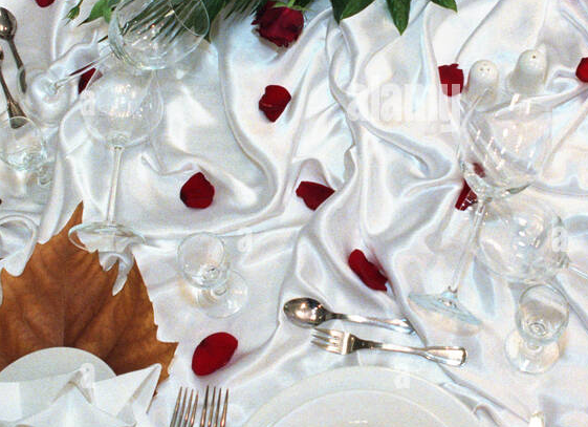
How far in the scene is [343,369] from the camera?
1.15 meters

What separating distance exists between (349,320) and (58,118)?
62cm

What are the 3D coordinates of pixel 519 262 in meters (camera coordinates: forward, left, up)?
(1.24, -0.33, -0.07)

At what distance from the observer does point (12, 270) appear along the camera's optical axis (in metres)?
1.35

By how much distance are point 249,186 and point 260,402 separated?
1.21 ft

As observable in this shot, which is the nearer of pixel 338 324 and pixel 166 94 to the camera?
pixel 338 324

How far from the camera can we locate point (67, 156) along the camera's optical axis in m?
1.42

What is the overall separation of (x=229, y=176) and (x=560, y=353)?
1.93 ft

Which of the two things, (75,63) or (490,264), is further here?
(75,63)

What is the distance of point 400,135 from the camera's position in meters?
1.37

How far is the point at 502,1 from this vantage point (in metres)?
1.45

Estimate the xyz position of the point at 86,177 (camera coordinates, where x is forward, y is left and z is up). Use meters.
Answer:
(1.42, 0.33, 0.06)

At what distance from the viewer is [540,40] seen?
145 centimetres

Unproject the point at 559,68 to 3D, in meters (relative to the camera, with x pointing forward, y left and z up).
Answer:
(1.43, -0.46, 0.25)

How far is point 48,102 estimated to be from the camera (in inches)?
59.1

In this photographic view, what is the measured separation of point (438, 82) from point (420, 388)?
0.54 meters

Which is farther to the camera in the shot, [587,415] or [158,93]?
[158,93]

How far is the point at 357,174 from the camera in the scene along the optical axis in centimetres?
136

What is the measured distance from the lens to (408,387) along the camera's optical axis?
112 centimetres

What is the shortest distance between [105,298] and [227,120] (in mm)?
372

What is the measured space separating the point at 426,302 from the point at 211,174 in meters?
0.42
